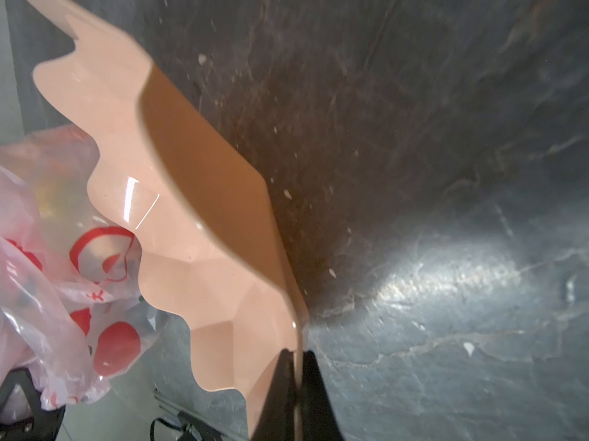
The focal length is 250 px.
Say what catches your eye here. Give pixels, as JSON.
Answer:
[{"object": "peach plate", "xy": [199, 266]}]

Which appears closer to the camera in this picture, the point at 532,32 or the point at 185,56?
the point at 532,32

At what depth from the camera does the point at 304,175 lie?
151mm

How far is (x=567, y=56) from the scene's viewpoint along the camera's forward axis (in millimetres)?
76

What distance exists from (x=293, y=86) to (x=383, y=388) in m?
0.19

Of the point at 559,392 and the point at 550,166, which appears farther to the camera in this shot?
the point at 559,392

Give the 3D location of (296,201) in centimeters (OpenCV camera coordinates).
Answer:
(0.1, -1.1, 16.2)

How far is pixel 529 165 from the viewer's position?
89 millimetres

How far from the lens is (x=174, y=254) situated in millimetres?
191

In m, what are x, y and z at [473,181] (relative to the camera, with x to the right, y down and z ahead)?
(0.074, -0.015, 0.100)

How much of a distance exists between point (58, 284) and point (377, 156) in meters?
0.27

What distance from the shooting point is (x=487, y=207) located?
0.10 meters

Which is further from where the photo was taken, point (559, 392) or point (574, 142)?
point (559, 392)

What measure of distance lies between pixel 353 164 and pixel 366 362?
12.9cm

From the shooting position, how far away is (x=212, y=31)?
158 mm

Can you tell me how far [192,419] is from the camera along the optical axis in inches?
20.35

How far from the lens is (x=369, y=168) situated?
12.5cm

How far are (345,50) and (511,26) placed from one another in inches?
2.37
